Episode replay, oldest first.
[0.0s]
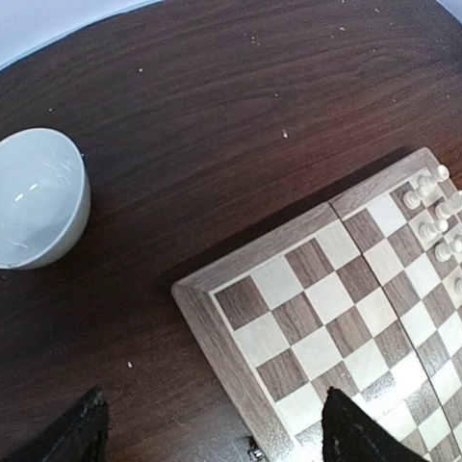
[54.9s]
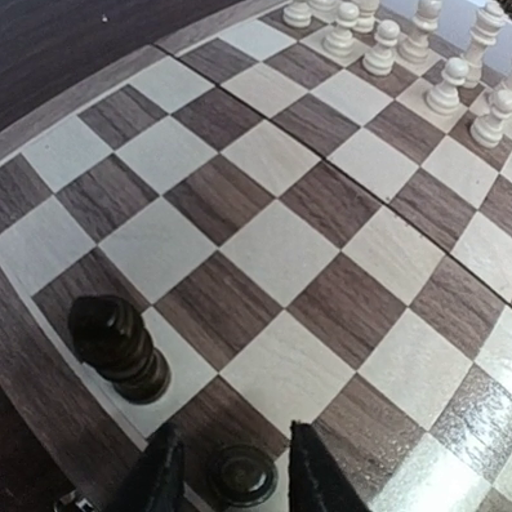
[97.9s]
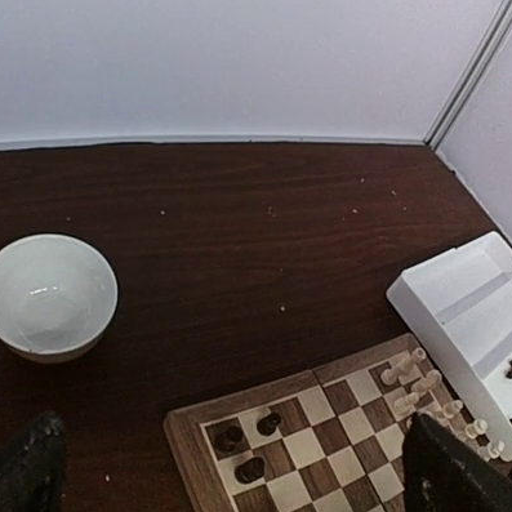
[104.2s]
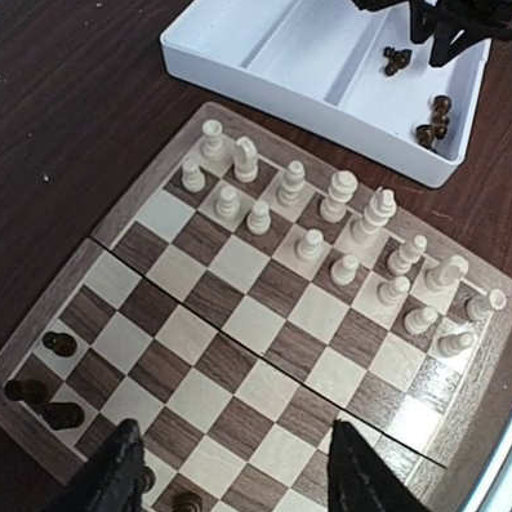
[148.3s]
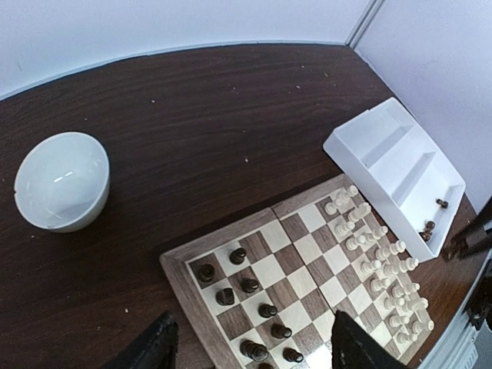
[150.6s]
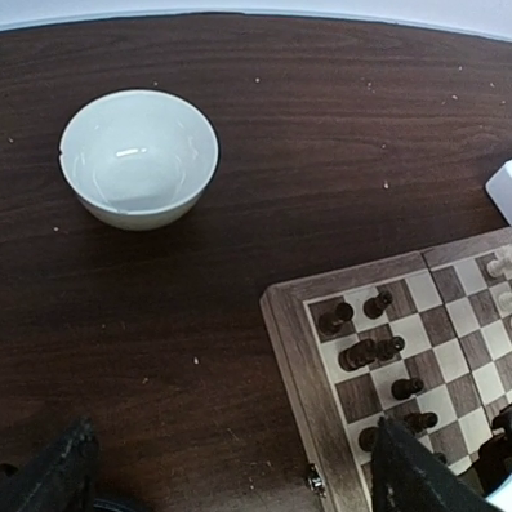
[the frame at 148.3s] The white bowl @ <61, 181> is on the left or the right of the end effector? Left
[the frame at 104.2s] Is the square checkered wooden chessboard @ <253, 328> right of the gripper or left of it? Right
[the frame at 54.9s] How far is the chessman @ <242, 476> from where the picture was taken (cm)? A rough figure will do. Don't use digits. Ten centimetres
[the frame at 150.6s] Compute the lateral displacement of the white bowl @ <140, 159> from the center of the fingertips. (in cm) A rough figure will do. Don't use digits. Left: eight centimetres
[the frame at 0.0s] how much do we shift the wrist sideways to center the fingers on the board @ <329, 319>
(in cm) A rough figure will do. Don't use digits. Right: eight centimetres
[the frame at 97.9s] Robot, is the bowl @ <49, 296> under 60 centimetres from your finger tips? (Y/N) Y
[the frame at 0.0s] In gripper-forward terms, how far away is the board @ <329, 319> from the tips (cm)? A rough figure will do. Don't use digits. Twelve centimetres
